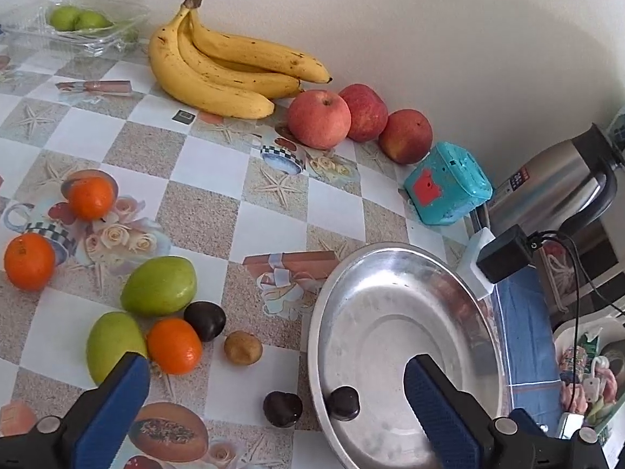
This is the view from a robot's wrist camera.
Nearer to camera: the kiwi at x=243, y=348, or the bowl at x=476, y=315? kiwi
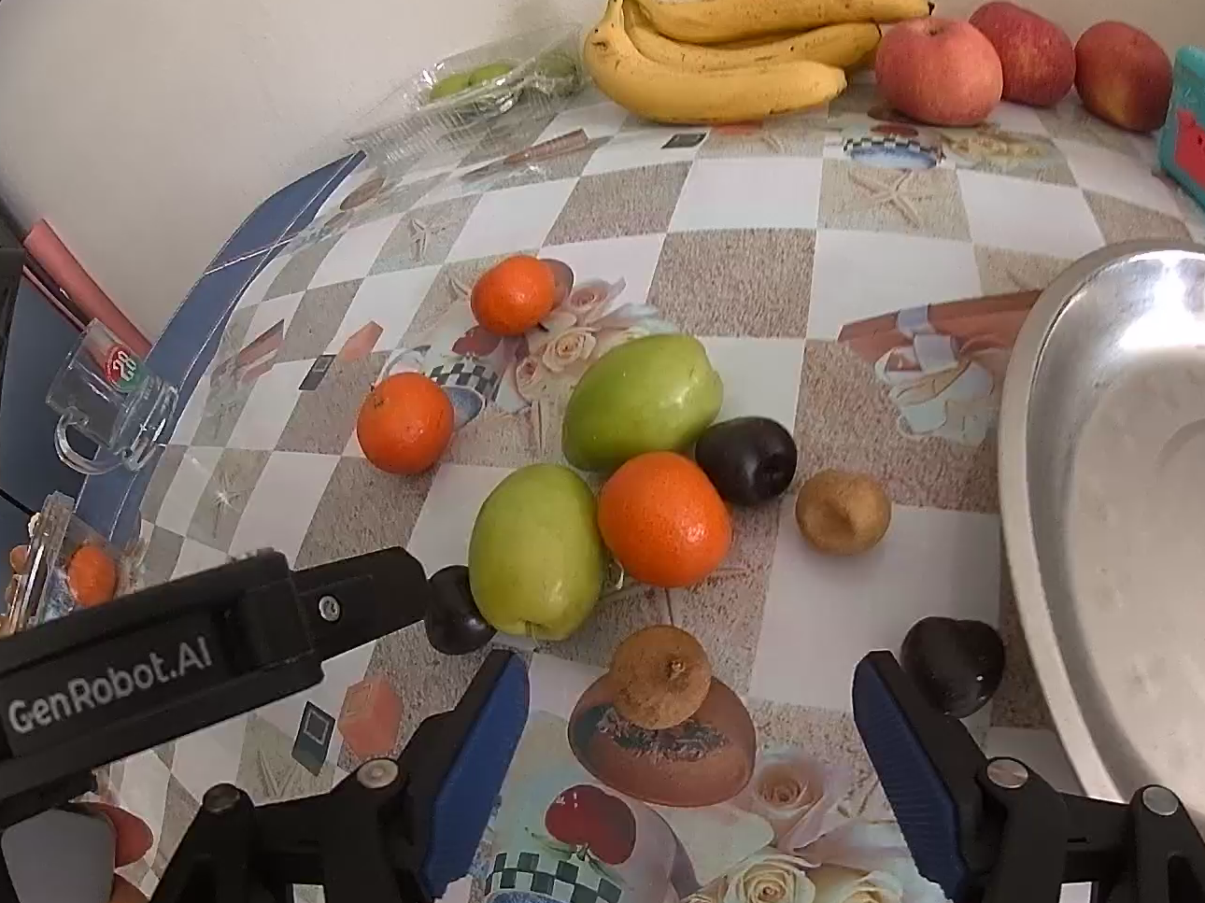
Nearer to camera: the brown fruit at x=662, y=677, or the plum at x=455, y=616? brown fruit
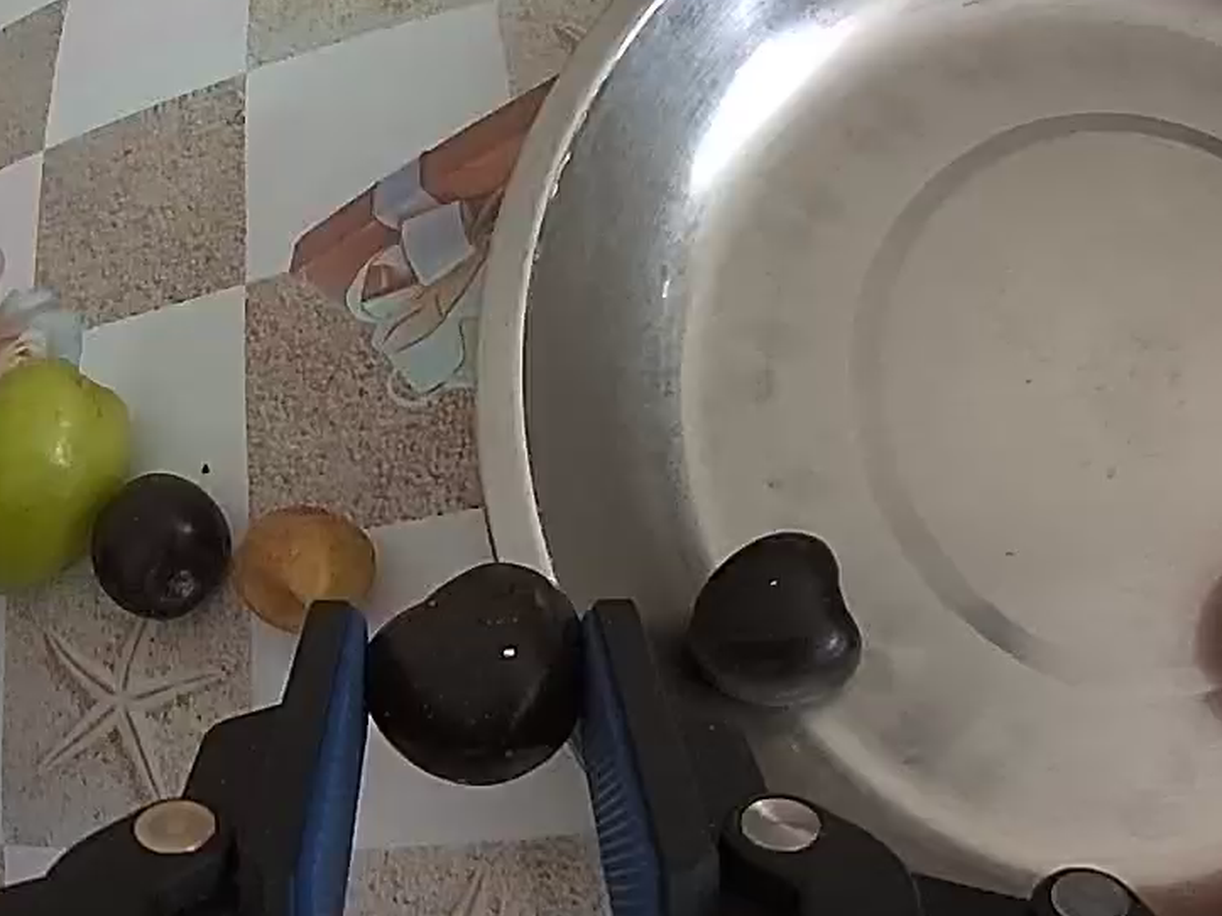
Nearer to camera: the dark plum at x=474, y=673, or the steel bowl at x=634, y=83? dark plum
